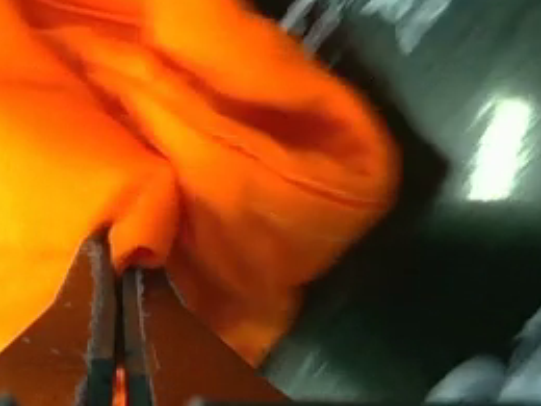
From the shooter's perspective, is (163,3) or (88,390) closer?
(88,390)

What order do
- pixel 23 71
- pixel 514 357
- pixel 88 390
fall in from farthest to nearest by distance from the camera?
pixel 23 71
pixel 514 357
pixel 88 390

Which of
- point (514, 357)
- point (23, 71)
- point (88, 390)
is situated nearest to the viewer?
point (88, 390)

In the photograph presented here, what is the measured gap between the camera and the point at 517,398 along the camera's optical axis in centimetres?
12.2

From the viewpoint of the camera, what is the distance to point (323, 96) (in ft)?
0.412

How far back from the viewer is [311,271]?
13.4cm

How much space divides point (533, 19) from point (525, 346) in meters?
0.044

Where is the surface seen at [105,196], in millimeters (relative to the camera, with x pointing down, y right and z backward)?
(-1, -27, -129)

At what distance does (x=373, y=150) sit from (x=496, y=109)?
0.70 inches

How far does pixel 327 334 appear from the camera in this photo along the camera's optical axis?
0.142m

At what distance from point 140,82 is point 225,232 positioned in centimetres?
3.0

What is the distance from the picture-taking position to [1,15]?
0.151m

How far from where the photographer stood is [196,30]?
0.133 meters

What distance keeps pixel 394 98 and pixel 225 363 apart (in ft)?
0.178

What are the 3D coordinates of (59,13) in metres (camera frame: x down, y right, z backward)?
(-0.037, -0.042, -0.155)

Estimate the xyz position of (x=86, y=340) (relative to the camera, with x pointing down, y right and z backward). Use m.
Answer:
(0.016, -0.022, -0.095)

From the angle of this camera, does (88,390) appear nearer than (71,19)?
Yes

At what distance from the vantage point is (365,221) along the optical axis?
0.416 feet

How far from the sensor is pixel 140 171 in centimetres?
13.0

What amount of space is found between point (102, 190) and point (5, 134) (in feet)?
0.079

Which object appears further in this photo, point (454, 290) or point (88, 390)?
point (454, 290)

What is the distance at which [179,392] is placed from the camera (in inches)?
3.20
